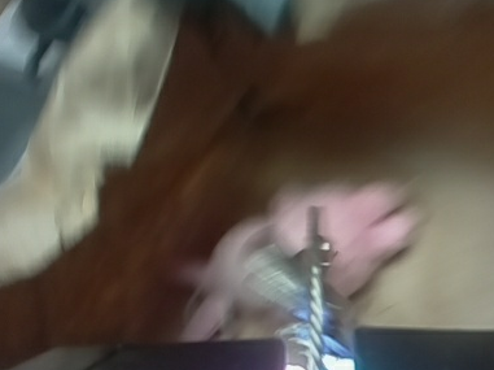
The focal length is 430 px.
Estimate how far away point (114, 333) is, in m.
0.191
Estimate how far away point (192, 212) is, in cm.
20.8
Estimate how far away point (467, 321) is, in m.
0.176
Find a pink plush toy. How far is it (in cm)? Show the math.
Location: (368, 223)
Edges: (188, 281), (414, 214)
Apparent span = √((414 - 188)² + (281 - 214)²) = 236 px
Actual span ≈ 9.8 cm
Distance = focal length × actual span / apparent span = 430 × 9.8 / 236 = 17.9 cm
